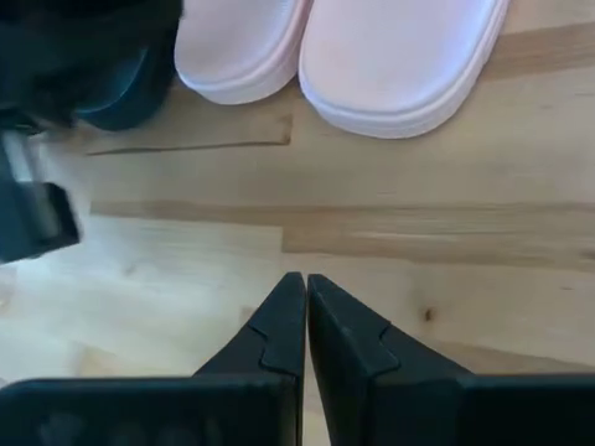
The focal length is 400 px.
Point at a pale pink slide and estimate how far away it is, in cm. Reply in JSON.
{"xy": [394, 55], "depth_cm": 16.3}
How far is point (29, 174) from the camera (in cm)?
16.6
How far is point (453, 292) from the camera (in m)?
0.167
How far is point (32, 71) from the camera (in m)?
0.155
